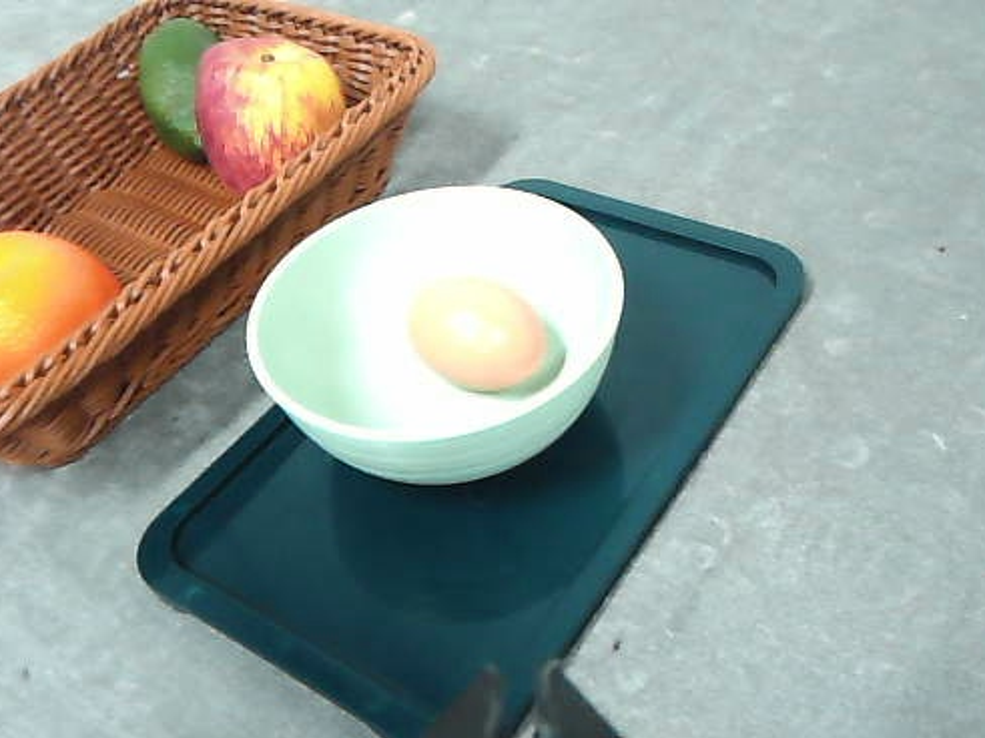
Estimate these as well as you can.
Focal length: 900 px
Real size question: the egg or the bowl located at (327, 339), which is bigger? the bowl
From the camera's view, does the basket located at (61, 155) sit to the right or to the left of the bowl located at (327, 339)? left
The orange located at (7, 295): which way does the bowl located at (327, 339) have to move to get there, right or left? left
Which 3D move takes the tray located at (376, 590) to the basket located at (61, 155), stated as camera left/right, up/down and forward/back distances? 18.1 cm to the left; 20.3 cm up; 14.3 cm forward
